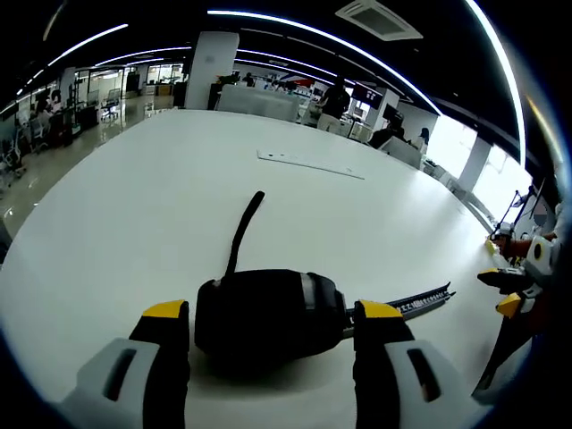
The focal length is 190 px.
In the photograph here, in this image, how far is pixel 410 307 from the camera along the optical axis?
0.547ft

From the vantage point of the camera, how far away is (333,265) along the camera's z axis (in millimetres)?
212

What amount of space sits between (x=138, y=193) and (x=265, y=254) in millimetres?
210

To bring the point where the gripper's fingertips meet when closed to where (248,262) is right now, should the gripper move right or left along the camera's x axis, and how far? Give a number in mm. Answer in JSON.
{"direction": "left", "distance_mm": 36}

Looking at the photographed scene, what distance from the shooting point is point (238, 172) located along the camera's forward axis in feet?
1.090

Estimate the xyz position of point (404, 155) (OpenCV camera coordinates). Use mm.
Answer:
(1030, -523, 1248)

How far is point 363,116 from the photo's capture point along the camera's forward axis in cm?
319.8

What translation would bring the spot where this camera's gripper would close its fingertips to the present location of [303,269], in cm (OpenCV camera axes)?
(2.2, -0.3, 8.3)

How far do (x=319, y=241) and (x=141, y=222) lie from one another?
0.228 metres

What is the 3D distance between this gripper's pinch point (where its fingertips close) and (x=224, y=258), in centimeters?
9.3

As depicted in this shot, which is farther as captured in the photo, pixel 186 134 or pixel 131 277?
pixel 186 134

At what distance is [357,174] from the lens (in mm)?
500

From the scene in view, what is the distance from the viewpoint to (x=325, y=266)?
208 millimetres

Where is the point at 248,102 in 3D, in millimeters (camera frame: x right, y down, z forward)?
(-173, -630, 876)

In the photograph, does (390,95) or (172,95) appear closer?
(172,95)

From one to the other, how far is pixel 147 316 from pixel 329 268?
0.613 ft

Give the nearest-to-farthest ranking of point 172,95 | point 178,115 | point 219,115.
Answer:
point 178,115
point 219,115
point 172,95

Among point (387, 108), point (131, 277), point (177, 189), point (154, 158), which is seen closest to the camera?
point (131, 277)

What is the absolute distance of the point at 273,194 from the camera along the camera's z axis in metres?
0.301

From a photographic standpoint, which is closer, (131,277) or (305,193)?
(131,277)

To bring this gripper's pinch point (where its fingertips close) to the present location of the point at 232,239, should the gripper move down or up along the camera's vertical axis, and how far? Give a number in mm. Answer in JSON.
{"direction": "up", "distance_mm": 35}

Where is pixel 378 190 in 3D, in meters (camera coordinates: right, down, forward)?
(0.267, -0.074, 0.458)

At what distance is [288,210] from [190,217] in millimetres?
137

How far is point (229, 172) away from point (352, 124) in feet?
12.581

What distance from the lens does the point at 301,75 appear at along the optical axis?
5.012 meters

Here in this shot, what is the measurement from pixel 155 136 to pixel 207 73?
490.8 centimetres

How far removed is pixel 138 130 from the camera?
1.387ft
